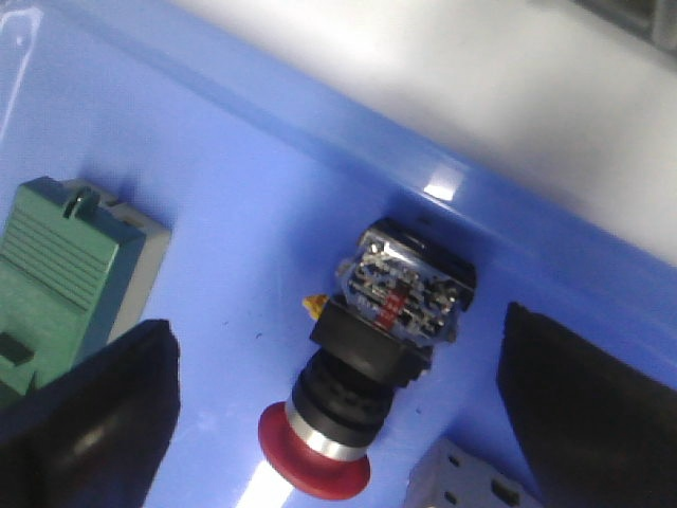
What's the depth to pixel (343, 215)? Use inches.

I'd estimate 6.9 in.

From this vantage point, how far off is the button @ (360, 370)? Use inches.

Looks like 5.9 in.

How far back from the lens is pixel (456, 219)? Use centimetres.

Roughly 14.0 cm.

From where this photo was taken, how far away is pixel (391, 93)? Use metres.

Roughly 0.168 m from the viewpoint.

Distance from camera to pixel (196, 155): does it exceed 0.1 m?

yes

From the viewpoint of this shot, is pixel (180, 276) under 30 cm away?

yes

